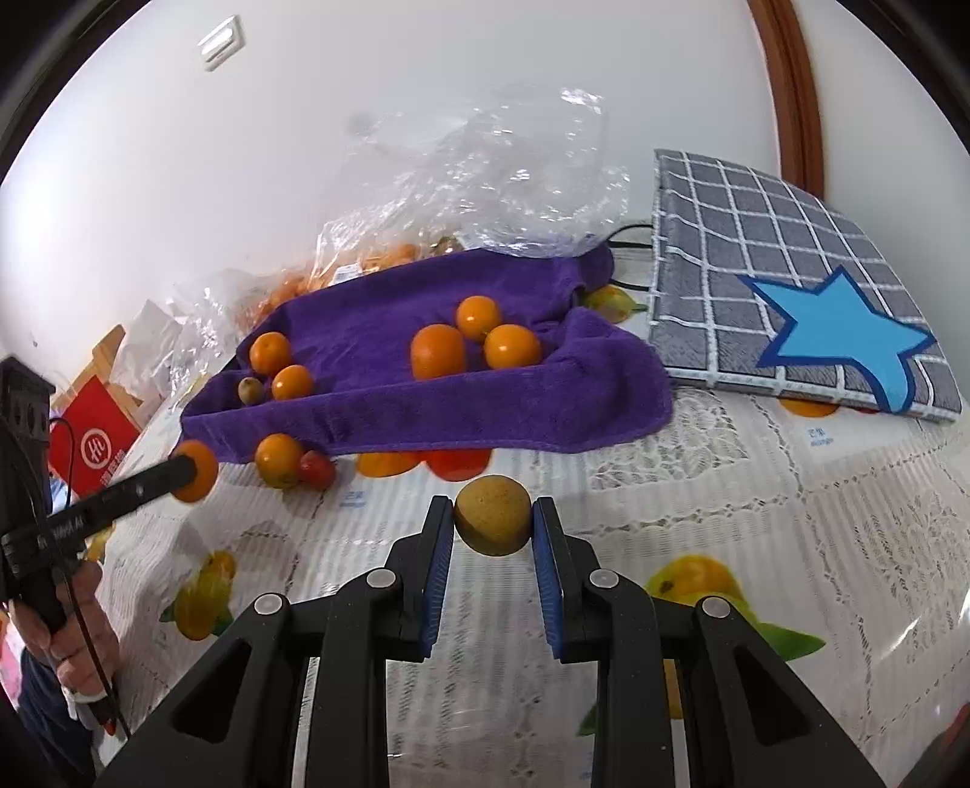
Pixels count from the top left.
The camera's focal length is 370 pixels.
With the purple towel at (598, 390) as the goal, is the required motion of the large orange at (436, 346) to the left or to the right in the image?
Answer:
right
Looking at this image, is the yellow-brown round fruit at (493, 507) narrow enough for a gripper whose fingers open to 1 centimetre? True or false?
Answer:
false
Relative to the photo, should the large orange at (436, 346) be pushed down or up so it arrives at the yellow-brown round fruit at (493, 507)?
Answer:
down
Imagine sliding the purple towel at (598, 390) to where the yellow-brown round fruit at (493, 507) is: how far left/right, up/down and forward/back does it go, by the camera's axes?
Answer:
left by 4.8 centimetres, down by 3.9 centimetres, back by 5.5 centimetres
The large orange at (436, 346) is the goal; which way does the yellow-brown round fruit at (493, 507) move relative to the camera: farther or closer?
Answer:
farther
